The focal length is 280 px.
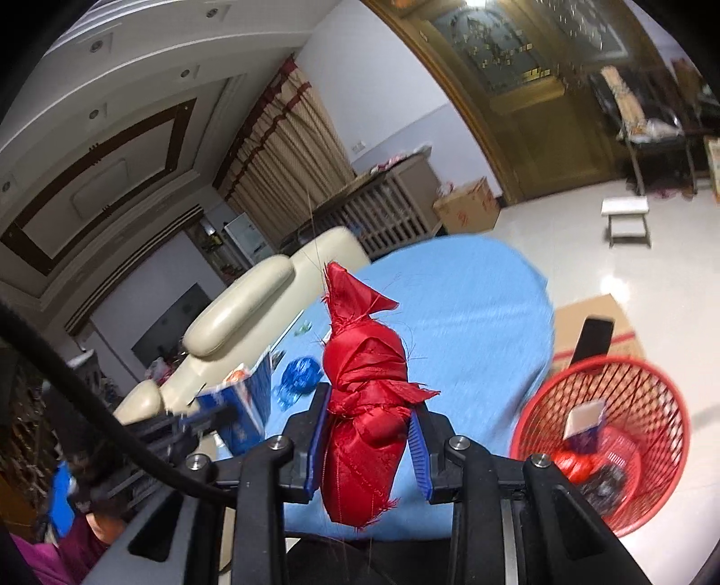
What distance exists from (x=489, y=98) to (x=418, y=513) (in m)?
2.68

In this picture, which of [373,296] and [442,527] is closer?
[373,296]

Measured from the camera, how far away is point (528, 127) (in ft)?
5.34

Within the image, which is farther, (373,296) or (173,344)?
(173,344)

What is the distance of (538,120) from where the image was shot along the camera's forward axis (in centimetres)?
151.9

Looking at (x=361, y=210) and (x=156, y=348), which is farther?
(x=156, y=348)

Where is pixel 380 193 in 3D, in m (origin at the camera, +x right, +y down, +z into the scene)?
(0.130, -1.036, 2.168)

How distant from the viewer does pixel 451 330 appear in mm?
442

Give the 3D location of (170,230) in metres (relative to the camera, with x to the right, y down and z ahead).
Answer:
(-3.315, -1.477, 3.720)

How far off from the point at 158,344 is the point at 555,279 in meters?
4.88

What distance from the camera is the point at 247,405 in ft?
0.68

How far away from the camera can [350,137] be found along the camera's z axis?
8.410ft

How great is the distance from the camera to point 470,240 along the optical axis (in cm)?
67.8

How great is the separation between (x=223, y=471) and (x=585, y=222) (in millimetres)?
2092

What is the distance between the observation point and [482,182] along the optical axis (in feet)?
6.86

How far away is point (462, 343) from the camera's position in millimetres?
400

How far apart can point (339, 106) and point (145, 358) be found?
440.9 cm
